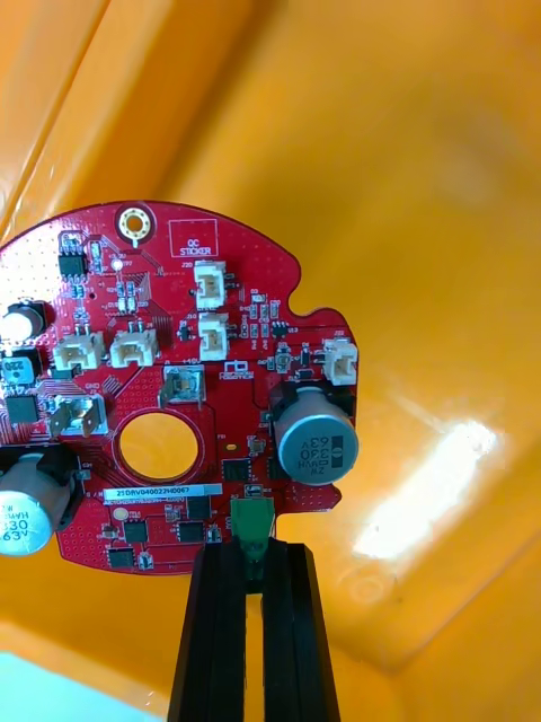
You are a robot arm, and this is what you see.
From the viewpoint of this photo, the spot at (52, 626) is 196 mm away.
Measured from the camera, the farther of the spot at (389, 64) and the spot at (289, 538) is the spot at (289, 538).
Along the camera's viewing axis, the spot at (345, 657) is 270 mm out.
